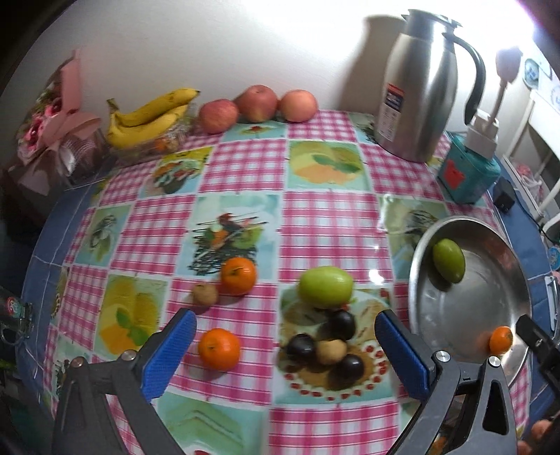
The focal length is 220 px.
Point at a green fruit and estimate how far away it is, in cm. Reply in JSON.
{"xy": [325, 286], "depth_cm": 17.6}
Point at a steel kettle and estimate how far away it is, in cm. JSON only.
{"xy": [419, 92], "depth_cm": 20.3}
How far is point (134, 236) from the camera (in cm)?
25.9
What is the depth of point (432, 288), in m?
0.198
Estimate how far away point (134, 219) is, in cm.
27.4
